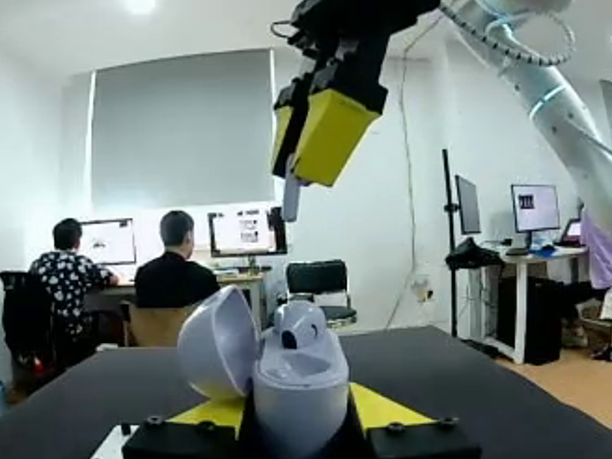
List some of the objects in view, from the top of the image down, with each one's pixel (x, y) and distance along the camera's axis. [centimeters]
1. computer monitor: [467, 196], 231.2 cm
2. computer monitor: [534, 206], 249.9 cm
3. computer monitor: [252, 230], 271.6 cm
4. computer monitor: [101, 241], 262.8 cm
5. white desk: [521, 264], 208.4 cm
6. black office chair: [305, 280], 208.0 cm
7. black computer tower: [543, 323], 205.9 cm

